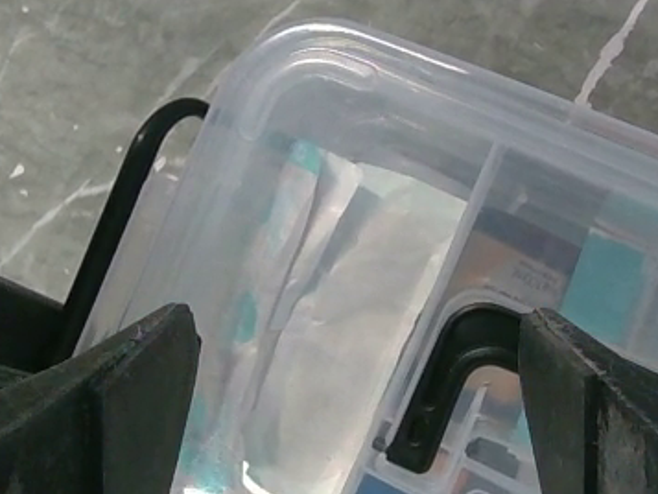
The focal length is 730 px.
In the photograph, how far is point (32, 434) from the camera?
88mm

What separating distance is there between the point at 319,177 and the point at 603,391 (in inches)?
3.41

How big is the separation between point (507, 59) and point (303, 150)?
14.7cm

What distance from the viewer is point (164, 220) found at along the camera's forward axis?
174 mm

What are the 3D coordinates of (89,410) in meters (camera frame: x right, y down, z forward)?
(-0.033, 0.022, 0.103)

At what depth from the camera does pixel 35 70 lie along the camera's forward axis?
327 mm

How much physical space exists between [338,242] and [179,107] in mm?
166

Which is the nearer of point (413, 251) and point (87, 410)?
point (87, 410)

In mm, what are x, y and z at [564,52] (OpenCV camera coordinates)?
(92, -76, 274)

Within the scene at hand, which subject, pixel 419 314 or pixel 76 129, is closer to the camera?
pixel 419 314

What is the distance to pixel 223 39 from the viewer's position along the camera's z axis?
306 mm

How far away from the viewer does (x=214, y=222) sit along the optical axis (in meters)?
0.17

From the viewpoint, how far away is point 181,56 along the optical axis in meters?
0.31

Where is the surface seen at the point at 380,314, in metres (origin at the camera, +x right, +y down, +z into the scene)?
(0.012, 0.015, 0.159)

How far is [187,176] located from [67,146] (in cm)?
17.3

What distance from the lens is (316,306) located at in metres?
0.17

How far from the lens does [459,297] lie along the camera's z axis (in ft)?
0.51

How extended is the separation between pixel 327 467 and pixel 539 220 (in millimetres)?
72

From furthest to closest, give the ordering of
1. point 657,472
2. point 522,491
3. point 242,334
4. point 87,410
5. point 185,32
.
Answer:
point 185,32, point 242,334, point 522,491, point 87,410, point 657,472

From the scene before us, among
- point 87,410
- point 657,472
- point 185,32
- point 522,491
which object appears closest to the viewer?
point 657,472

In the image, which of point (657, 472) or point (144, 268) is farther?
point (144, 268)

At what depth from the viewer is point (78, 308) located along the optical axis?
180mm

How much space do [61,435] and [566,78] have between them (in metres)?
0.24
